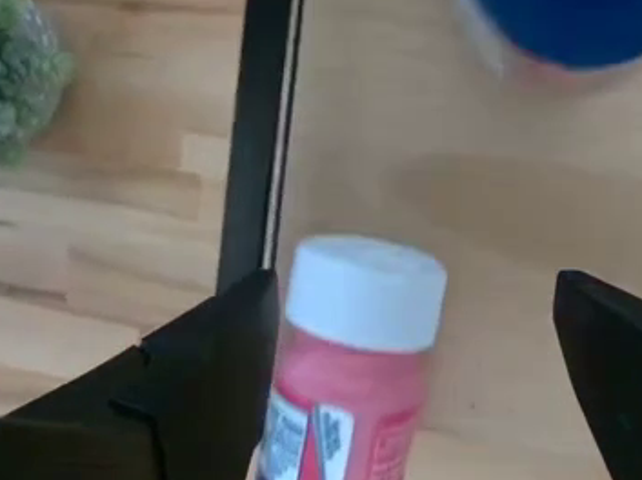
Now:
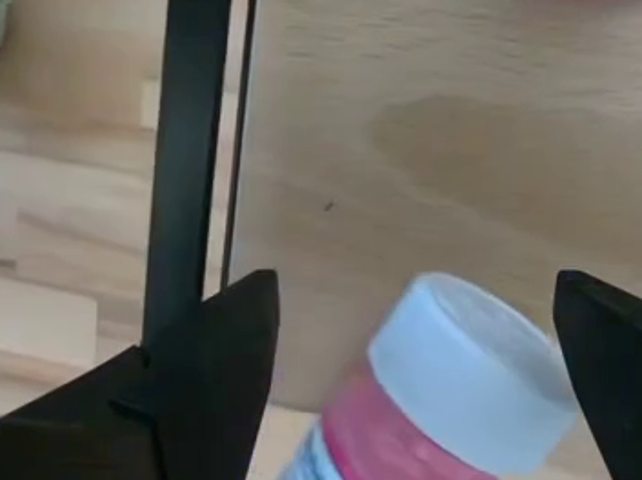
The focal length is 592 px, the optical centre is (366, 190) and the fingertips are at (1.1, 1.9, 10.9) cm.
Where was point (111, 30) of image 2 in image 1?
[156, 88]
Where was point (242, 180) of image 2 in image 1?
[287, 218]
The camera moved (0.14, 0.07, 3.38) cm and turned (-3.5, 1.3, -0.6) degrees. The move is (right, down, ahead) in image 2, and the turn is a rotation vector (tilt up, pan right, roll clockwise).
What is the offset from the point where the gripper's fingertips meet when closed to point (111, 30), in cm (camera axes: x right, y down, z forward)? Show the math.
In image 1: (156, 88)
Lens distortion: small
Corrected for the turn = (156, 88) rotated by (3.5, -1.3, 0.6) degrees = (139, 47)
Parallax in x = 139 - 111 = 28 px
Pixels from centre = 139 - 366 = -227 px
Depth = (focal length * move right - pixels from centre * move ahead) / parallax = (592 * 0.14 - (-227) * 3.38) / 28 = (82.88 - (-767.26)) / 28 = 850.14 / 28 = 30.4 cm
Right of the camera = (x - centre x) * depth / focal length = (111 - 366) * 30.4 / 592 = -13.1 cm
Down from the camera = (y - centre y) * depth / focal length = (30 - 190) * 30.4 / 592 = -8.2 cm
From the fingertips = (right, down, depth) - fingertips = (-13.1, -8.2, 30.4) - (1.1, 1.9, 10.9) = (-14.2, -10.1, 19.5) cm
Is that point where the fingertips would close? no
